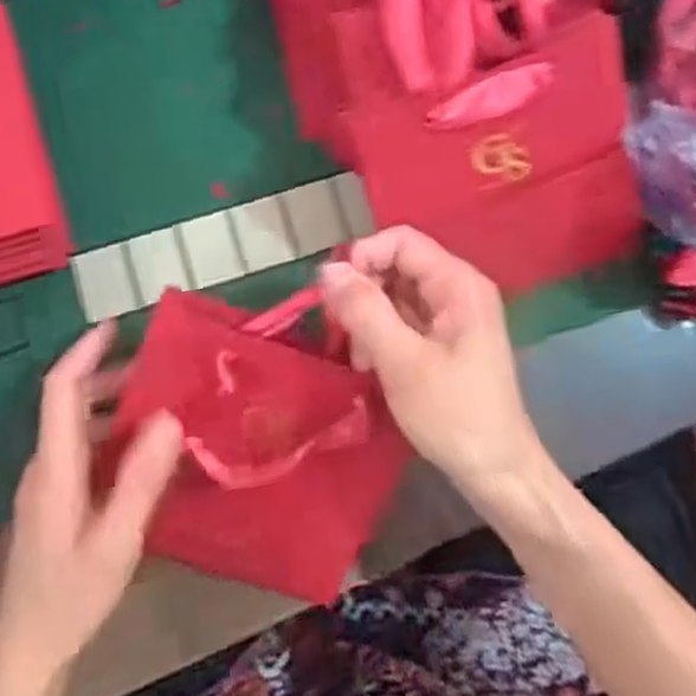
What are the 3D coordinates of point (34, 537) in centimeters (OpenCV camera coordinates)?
(-13.9, 8.1, 37.2)

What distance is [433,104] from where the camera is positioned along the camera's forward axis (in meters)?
0.378

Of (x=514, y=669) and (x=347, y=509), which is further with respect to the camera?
(x=514, y=669)

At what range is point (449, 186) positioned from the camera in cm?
41.5

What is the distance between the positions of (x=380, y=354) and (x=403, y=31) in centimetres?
15.2

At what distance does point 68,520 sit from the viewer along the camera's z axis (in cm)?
36.7

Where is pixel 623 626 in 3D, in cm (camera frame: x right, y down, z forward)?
(10.9, 10.7, 37.3)

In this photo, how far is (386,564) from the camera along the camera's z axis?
1.544 feet

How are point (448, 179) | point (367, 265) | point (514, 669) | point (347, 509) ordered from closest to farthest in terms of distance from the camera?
point (367, 265), point (448, 179), point (347, 509), point (514, 669)

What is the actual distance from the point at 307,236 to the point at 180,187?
79mm

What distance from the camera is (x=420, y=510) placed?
0.462 metres

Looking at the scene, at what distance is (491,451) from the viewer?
1.172 ft

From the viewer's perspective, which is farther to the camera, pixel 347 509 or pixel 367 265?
pixel 347 509

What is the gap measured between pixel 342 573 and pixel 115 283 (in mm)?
197

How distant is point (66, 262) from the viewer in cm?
44.5

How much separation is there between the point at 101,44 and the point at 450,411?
0.287 metres

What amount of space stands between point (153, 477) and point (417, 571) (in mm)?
288

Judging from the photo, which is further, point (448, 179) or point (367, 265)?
point (448, 179)

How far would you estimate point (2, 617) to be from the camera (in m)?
0.373

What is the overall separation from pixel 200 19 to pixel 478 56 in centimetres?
17.9

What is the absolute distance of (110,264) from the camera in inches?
17.78

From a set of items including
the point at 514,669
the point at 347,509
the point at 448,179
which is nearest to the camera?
the point at 448,179

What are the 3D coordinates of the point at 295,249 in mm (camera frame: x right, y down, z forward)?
(-31, -58, 466)
